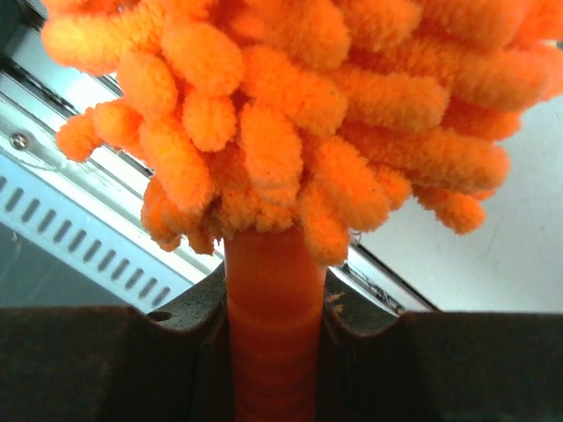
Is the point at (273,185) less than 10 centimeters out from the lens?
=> yes
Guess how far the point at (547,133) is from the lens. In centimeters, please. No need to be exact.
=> 23 centimeters
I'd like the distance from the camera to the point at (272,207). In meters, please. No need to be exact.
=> 0.07 meters
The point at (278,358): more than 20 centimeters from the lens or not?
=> no
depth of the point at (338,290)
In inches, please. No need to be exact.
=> 4 inches
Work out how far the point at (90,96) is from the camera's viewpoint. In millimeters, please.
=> 201 millimeters
